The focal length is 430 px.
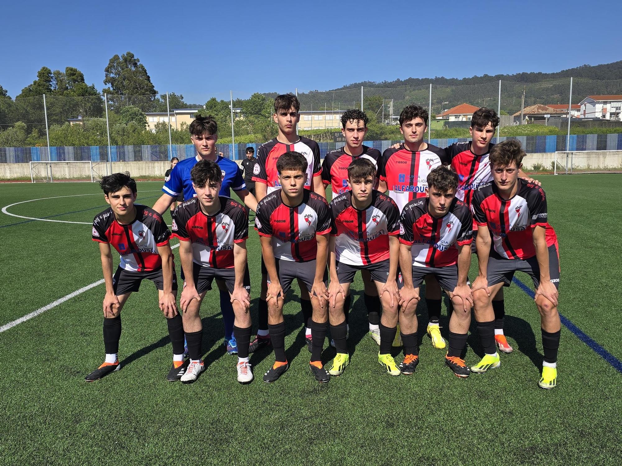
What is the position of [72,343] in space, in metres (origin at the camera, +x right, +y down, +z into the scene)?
(-2.44, 1.14, 4.37)

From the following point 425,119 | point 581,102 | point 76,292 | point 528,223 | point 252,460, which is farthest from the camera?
point 581,102

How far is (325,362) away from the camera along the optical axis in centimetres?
406

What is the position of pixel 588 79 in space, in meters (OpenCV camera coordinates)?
(17.21, -9.53, 26.50)

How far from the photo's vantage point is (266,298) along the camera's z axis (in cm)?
395

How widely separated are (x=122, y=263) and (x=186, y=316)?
824 millimetres

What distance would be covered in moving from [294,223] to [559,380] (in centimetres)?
257

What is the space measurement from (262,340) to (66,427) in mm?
1930

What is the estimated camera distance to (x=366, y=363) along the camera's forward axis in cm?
403

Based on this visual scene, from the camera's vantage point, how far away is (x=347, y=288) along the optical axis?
400 cm

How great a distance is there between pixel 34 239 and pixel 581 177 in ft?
81.6

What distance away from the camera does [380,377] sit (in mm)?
3744

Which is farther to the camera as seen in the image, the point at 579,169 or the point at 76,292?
the point at 579,169

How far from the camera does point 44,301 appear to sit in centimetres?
555

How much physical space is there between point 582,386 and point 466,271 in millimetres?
1257

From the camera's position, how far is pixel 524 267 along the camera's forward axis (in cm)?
380

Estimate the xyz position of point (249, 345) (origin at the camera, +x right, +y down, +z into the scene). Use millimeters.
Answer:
(-625, 1153, 4363)

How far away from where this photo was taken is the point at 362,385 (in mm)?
3598

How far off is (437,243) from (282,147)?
1832mm

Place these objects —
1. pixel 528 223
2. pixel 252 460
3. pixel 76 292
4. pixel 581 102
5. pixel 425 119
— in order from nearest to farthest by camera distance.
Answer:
pixel 252 460 → pixel 528 223 → pixel 425 119 → pixel 76 292 → pixel 581 102

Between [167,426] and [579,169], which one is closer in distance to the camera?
[167,426]

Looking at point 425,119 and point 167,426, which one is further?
point 425,119

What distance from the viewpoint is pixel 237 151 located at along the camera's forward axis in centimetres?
2808
